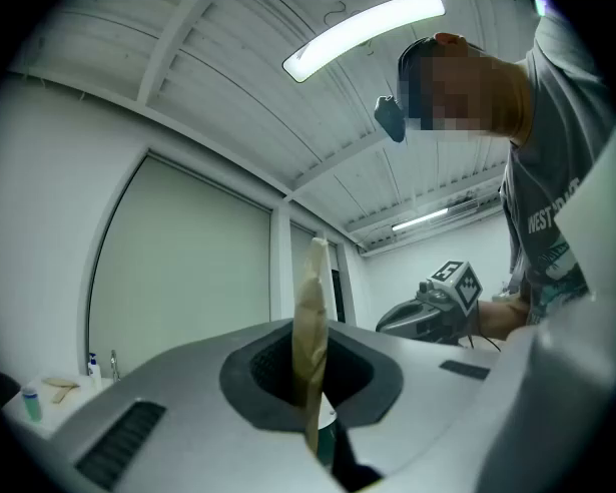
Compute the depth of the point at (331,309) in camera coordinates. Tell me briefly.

About 2.12 m.

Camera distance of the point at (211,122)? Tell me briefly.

Roughly 1.01 m.

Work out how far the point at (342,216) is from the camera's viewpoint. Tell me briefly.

Somewhere near 2.89 m.

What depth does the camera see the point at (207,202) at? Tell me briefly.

1.24 m, roughly.

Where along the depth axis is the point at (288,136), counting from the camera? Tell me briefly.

Close to 1.33 m.

